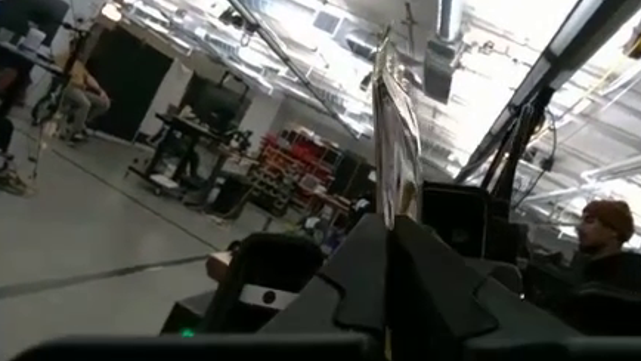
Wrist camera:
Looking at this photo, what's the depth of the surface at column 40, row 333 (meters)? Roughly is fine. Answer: It's roughly 2.31 meters from the lens.
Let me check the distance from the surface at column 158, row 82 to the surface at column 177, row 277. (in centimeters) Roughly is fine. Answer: It's about 269 centimeters.
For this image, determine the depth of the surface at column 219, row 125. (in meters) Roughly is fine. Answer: Looks like 5.51 meters.
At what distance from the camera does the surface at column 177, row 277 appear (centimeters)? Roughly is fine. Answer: Approximately 376 centimeters.
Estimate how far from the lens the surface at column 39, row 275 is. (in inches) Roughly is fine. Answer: It's about 110 inches away.
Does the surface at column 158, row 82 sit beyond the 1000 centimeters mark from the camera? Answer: no
